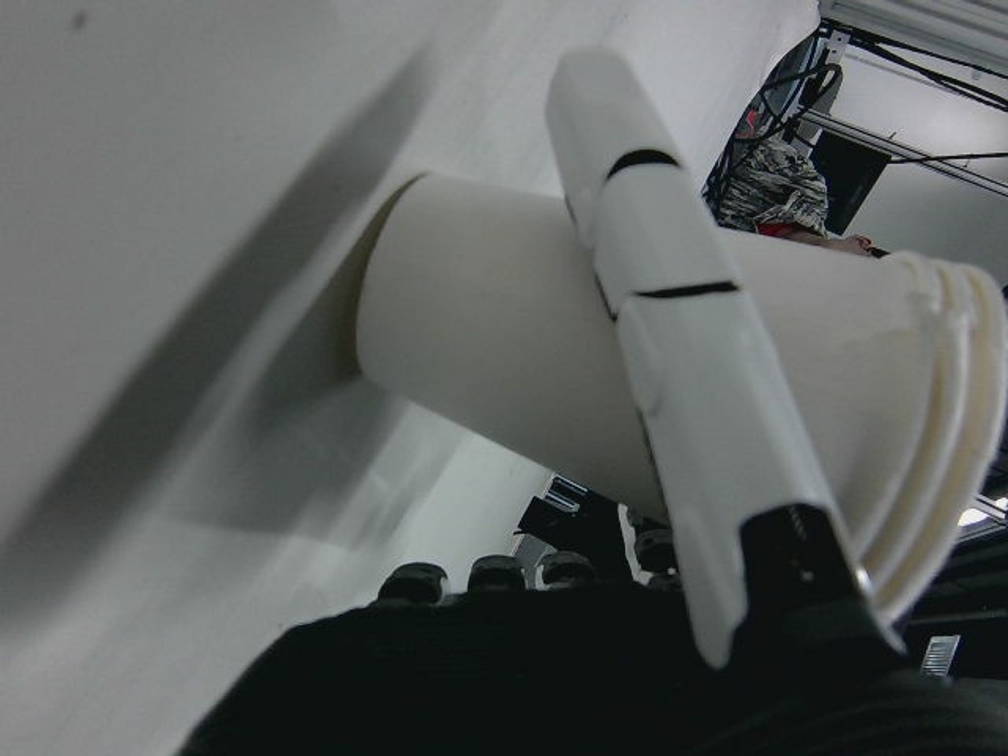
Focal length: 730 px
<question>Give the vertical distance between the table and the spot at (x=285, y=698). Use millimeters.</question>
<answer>approximately 46 mm</answer>
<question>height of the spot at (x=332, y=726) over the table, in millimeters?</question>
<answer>approximately 54 mm</answer>
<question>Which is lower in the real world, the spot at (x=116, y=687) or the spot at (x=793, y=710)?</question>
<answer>the spot at (x=116, y=687)</answer>
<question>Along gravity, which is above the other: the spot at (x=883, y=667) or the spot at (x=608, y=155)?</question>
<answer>the spot at (x=883, y=667)</answer>
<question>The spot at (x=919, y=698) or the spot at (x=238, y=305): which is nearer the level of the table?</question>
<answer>the spot at (x=238, y=305)</answer>
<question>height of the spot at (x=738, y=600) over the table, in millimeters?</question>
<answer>approximately 92 mm</answer>
